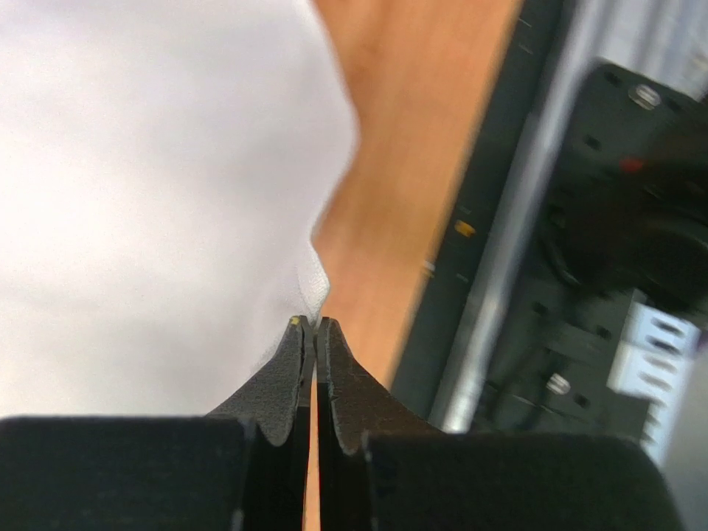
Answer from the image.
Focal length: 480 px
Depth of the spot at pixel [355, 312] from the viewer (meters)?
0.262m
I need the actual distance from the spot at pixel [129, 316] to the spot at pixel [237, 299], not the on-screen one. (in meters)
0.056m
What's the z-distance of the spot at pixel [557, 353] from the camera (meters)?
0.282m
